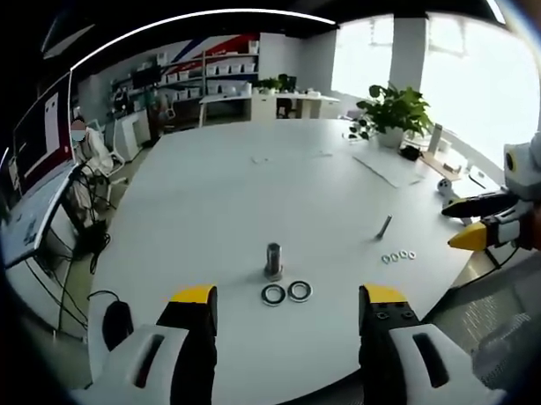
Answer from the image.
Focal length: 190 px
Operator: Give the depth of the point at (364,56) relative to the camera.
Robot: Depth: 249.1 centimetres.
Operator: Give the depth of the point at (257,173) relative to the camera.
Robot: Depth: 53.7 centimetres.
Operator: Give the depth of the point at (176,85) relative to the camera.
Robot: Depth: 414.7 centimetres.
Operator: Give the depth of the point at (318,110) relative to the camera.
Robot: Depth: 304.1 centimetres.
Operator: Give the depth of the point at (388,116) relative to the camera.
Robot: Depth: 70.5 centimetres.
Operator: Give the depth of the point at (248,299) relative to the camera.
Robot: Depth: 24.6 centimetres.
